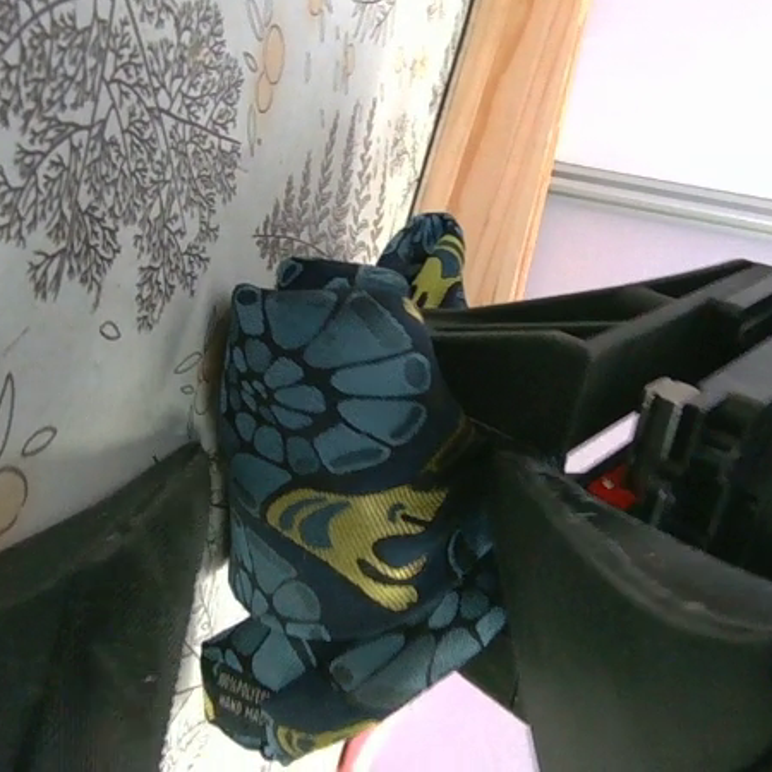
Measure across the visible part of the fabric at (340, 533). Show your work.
Real size ≈ 9.9 cm
Edge pixels: (311, 260), (362, 729)
Size in pixels = √((362 − 311)² + (729 − 260)²) = 472 px
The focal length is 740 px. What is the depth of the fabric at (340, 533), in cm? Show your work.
Depth = focal length × real size / size in pixels = 740 × 9.9 / 472 = 15.5 cm
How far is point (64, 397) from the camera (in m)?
0.101
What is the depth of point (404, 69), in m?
0.249
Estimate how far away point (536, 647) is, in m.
0.107
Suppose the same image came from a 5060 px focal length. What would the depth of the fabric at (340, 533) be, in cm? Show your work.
Depth = focal length × real size / size in pixels = 5060 × 9.9 / 472 = 106.1 cm
